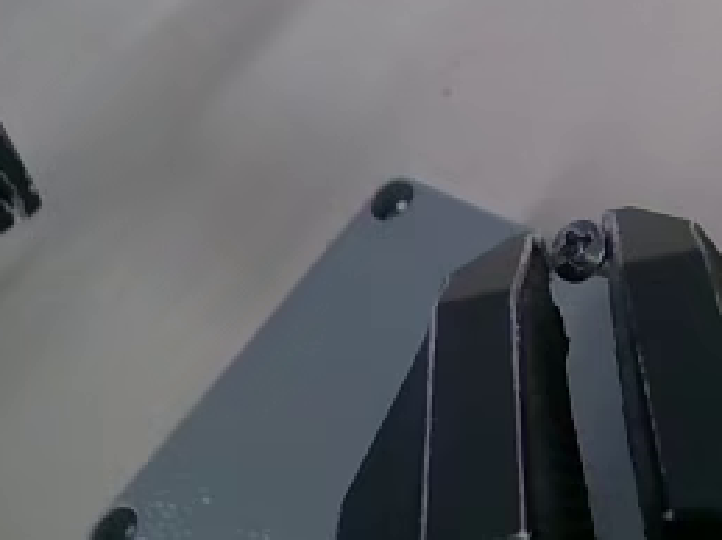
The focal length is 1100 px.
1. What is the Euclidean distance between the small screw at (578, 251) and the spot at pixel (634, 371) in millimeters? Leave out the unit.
40
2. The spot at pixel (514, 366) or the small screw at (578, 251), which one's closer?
spot at pixel (514, 366)
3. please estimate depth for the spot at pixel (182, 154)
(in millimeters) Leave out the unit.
292
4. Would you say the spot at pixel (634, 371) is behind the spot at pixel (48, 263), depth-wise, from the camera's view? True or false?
false
